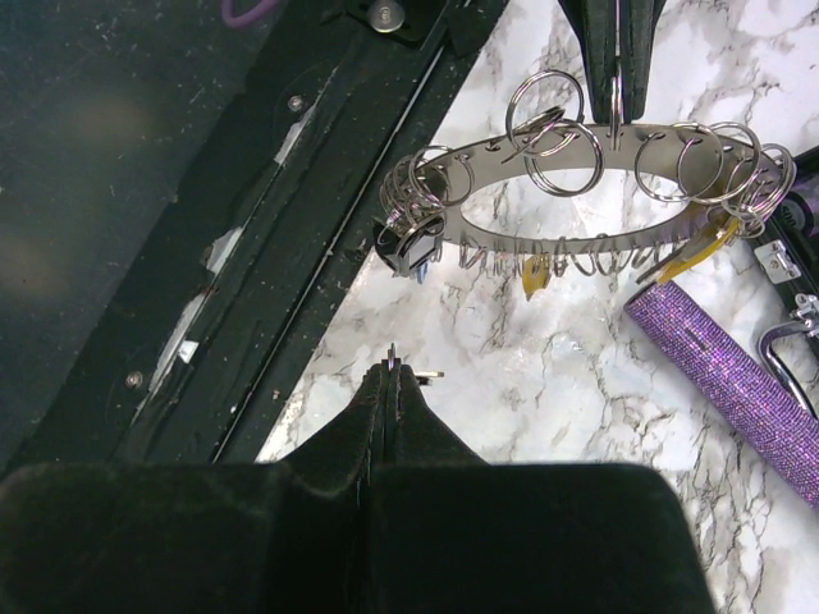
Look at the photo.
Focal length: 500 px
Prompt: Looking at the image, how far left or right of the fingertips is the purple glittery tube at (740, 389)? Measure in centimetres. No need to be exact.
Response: 22 to the right

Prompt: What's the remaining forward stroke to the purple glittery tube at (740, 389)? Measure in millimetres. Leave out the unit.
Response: 85

